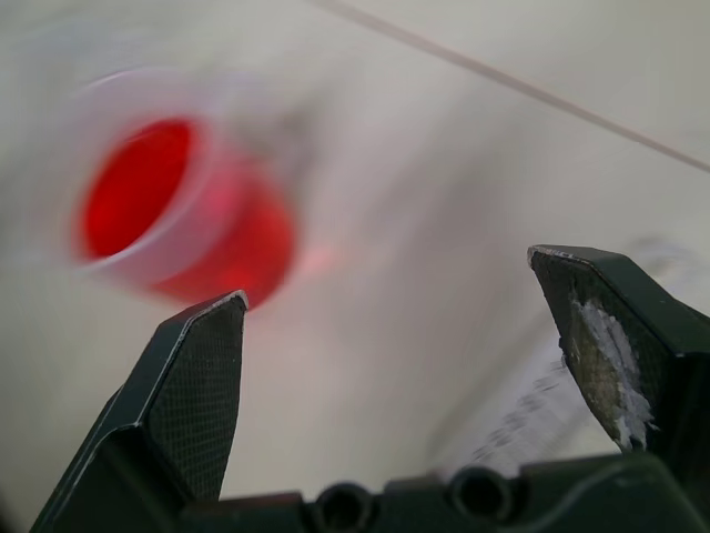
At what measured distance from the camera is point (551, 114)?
226mm

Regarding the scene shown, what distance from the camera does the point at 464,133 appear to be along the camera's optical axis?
231 mm

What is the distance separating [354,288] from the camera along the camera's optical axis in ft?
0.712

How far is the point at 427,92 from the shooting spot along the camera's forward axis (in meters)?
0.243

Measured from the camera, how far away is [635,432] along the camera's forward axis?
0.220ft

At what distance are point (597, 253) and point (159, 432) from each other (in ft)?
0.261

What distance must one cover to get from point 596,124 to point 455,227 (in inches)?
3.53

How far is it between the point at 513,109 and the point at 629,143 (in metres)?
0.059

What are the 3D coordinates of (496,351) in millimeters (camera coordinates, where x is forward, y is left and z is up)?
(191, -64, -38)

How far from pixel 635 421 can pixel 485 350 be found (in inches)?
5.02

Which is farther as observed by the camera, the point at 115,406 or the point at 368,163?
the point at 368,163

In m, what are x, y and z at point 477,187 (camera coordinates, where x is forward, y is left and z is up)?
(0.220, -0.064, 0.039)

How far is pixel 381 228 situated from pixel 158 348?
0.163m

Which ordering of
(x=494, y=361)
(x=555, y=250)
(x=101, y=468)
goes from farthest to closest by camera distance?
(x=494, y=361) > (x=555, y=250) > (x=101, y=468)

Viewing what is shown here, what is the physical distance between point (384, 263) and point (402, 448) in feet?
0.279

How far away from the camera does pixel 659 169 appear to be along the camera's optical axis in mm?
207

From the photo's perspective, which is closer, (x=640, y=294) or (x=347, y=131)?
(x=640, y=294)

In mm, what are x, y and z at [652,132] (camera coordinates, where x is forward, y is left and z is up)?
(213, -149, 65)

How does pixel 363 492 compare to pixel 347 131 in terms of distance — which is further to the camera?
pixel 347 131

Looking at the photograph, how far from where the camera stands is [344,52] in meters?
0.260

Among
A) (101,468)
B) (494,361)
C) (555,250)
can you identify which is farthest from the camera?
(494,361)

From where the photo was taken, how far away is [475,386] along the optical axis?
18.9cm

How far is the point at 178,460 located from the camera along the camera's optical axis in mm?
64
